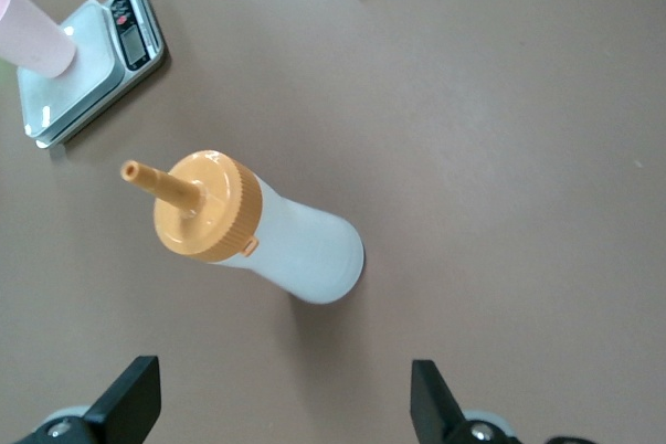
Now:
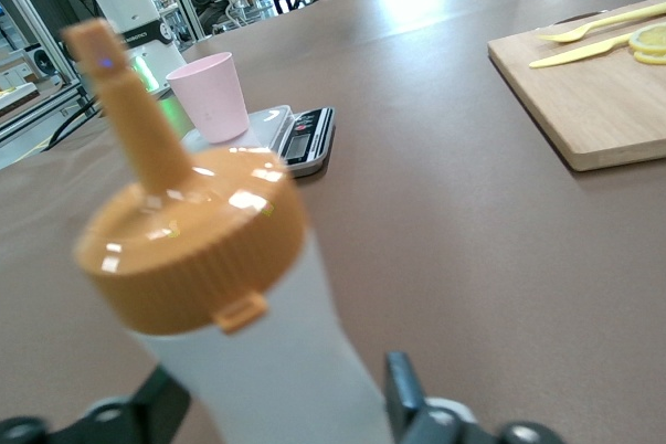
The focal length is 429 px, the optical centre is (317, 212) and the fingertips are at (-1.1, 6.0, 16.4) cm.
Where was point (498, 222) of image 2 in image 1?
[317, 53]
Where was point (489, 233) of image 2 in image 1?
[315, 65]
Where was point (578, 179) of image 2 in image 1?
out of view
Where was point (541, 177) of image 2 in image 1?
out of view
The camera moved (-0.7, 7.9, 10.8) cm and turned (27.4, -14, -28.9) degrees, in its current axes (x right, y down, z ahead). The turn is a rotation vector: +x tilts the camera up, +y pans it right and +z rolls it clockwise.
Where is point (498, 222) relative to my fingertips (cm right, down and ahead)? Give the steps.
Same point in image 1: (317, 53)
Lens distortion: small
With the camera's turn undone = (317, 53) rotated by (-27.4, 14, 28.9) degrees = (445, 302)
Disparity in y = 302 - 222 = 80 px
Pixels from centre = 302 - 212 = 90 px
Depth = (focal length × move down - pixels from centre × move ahead) / disparity = (429 × 7.9 - 90 × 10.8) / 80 = (3389.1 - 972) / 80 = 2417.1 / 80 = 30.2 cm
Right of the camera = (x - centre x) × depth / focal length = (498 - 317) × 30.2 / 429 = 12.7 cm
Down from the camera = (y - centre y) × depth / focal length = (222 - 212) × 30.2 / 429 = 0.7 cm
From the fingertips = (right, down, depth) - fingertips = (12.7, 0.7, 30.2) - (-1.1, 6.0, 16.4) = (13.8, -5.3, 13.8) cm
Between the fingers? no
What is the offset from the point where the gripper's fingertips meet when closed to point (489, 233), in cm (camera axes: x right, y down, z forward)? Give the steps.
Same point in image 1: (315, 65)
Lens distortion: small
With the camera's turn undone = (315, 65) rotated by (-27.4, 14, 28.9) degrees = (438, 311)
Disparity in y = 311 - 233 = 78 px
Pixels from centre = 311 - 212 = 99 px
Depth = (focal length × move down - pixels from centre × move ahead) / disparity = (429 × 7.9 - 99 × 10.8) / 78 = (3389.1 - 1069.2) / 78 = 2319.9 / 78 = 29.7 cm
Right of the camera = (x - centre x) × depth / focal length = (489 - 317) × 29.7 / 429 = 11.9 cm
Down from the camera = (y - centre y) × depth / focal length = (233 - 212) × 29.7 / 429 = 1.5 cm
From the fingertips = (right, down, depth) - fingertips = (11.9, 1.5, 29.7) - (-1.1, 6.0, 16.4) = (13.0, -4.5, 13.3) cm
Between the fingers? no
